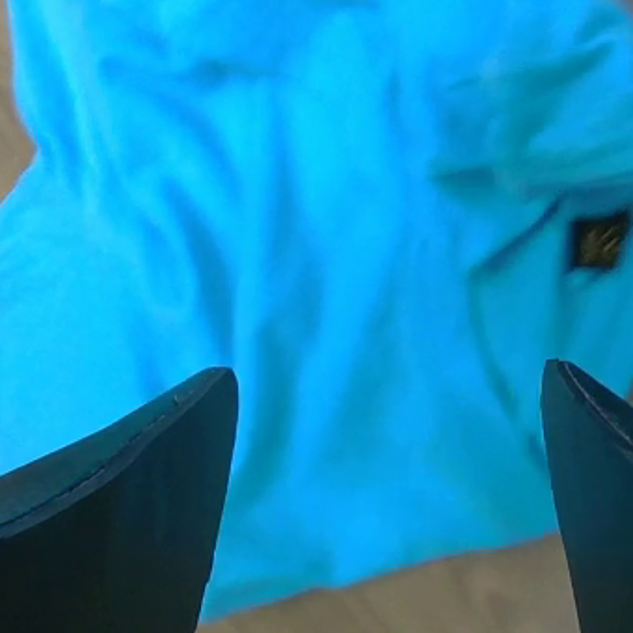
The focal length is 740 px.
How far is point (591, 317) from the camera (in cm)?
22.2
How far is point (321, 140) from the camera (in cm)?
24.7
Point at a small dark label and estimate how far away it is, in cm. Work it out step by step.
Pixel: (598, 239)
Edge pixels: (572, 240), (624, 240)
Size in pixels = 624 − 572 = 52 px
Real size ≈ 1.5 cm
Distance from the camera = focal length × real size ÷ size in pixels = 740 × 1.5 ÷ 52 = 21.3 cm
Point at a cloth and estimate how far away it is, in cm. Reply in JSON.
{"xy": [332, 80], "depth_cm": 24.3}
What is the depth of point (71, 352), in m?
0.300
